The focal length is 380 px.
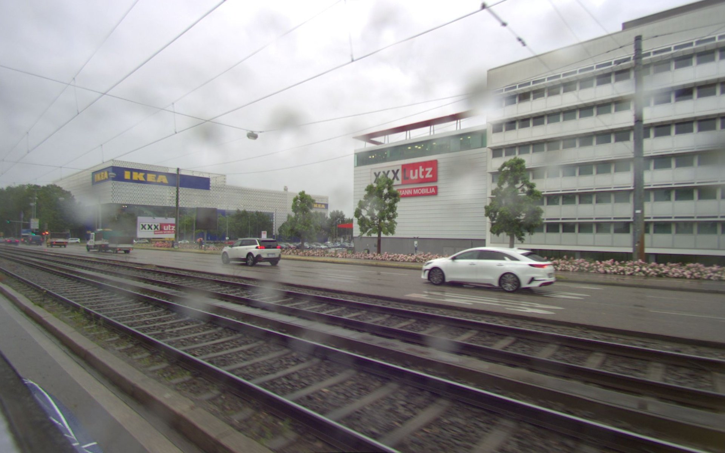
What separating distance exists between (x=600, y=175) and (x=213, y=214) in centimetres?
4720

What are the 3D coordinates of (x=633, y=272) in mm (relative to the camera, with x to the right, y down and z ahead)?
(12877, 2145, 17533)

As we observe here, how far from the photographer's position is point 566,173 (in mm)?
46690

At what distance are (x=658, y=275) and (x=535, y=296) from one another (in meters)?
9.77

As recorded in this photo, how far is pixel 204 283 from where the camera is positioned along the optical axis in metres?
13.9

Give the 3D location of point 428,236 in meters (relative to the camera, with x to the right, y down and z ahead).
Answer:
(15.15, 2.30, 79.30)

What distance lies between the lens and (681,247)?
128 ft

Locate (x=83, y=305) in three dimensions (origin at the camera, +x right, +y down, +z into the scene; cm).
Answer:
(-682, 195, 941)

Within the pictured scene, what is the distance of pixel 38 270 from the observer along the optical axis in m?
18.8

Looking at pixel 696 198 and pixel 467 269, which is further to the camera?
pixel 696 198

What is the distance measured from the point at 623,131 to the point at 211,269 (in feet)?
151

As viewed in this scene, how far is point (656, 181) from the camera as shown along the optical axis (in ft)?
133

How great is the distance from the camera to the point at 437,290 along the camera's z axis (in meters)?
12.3

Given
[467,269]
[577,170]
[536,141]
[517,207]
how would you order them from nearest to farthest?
[467,269] → [517,207] → [577,170] → [536,141]

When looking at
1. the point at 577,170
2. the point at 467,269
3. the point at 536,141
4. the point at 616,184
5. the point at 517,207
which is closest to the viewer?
the point at 467,269

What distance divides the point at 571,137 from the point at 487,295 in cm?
4285

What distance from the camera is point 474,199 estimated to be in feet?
238

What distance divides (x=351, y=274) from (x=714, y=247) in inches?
1601

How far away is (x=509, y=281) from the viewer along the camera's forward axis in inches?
474

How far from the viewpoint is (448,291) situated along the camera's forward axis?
12759mm

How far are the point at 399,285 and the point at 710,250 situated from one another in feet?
136

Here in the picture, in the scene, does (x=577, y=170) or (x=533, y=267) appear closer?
(x=533, y=267)

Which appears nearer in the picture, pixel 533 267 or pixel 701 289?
pixel 533 267
